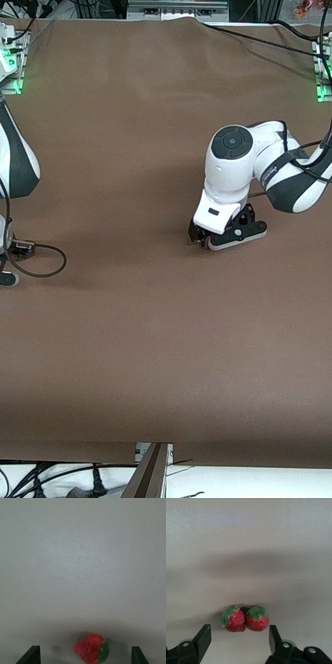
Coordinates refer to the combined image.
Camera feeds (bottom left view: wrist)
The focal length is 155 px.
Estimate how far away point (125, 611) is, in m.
0.178
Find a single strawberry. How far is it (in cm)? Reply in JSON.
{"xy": [91, 648], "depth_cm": 15.9}
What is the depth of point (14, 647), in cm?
17.7
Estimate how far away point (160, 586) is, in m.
0.179
